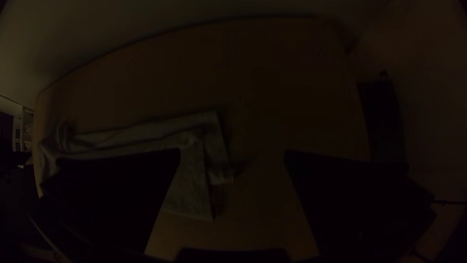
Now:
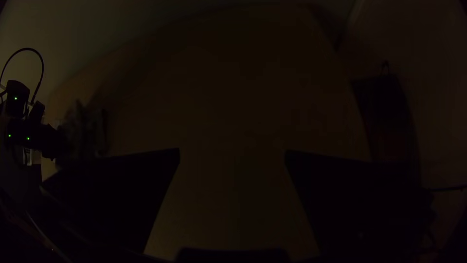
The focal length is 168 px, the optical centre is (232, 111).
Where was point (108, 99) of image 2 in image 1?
[106, 118]
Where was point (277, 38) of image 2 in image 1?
[304, 65]
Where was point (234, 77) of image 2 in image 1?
[260, 111]
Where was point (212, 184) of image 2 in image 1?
[236, 219]
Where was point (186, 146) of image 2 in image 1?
[209, 184]
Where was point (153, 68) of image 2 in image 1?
[161, 87]
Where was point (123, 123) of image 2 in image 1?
[129, 151]
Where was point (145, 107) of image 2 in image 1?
[155, 137]
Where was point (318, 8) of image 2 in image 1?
[338, 22]
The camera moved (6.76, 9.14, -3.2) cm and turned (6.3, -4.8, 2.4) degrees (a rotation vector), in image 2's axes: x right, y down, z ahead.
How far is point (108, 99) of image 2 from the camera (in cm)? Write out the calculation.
Match in image 1: (106, 118)
Lens distortion: too large to triangulate
Depth ≈ 34.4 cm
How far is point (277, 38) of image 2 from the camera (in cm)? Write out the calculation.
Match in image 1: (304, 65)
Lens distortion: too large to triangulate
Depth ≈ 32.4 cm
